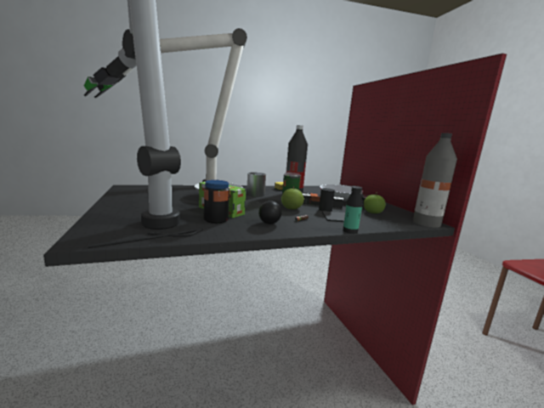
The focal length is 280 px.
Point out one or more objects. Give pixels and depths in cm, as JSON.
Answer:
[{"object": "bottle", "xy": [435, 184], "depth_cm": 90.6}, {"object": "mug", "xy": [256, 184], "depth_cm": 116.7}, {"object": "jar", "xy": [216, 201], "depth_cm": 79.1}]

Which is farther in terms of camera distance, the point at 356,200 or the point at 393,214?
the point at 393,214

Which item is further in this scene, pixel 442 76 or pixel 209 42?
pixel 209 42

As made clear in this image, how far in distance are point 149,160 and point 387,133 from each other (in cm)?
101.9

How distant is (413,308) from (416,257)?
0.705 ft

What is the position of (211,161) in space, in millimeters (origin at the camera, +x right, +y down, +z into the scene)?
(-277, -191, 1253)

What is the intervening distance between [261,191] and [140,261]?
57.58 inches

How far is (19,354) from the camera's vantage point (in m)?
1.236

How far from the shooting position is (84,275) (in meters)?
1.894

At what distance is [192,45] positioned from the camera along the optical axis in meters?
1.105

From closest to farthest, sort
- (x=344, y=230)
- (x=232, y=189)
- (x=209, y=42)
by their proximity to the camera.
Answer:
1. (x=344, y=230)
2. (x=232, y=189)
3. (x=209, y=42)

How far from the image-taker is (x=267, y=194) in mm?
1250

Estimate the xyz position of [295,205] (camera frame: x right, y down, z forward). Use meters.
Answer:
(0.084, 0.005, 0.990)

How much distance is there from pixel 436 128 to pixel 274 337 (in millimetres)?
1229

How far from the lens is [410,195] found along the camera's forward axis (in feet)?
3.701

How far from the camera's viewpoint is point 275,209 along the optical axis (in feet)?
2.663

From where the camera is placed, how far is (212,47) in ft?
3.730

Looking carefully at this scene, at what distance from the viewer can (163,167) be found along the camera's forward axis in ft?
2.340
